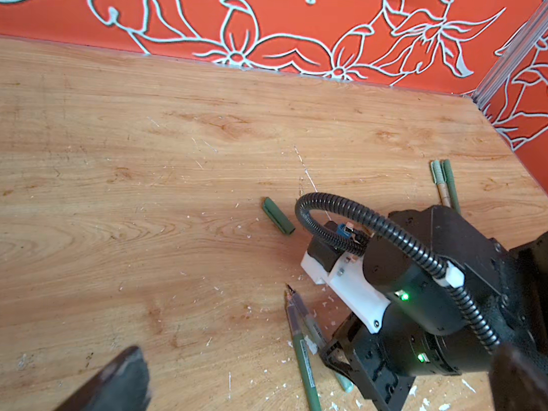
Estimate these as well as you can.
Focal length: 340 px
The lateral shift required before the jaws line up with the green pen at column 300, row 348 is 0.011m to the left.
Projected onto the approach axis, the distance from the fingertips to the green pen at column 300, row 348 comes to 0.182m.
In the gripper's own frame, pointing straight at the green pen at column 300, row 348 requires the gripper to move down.
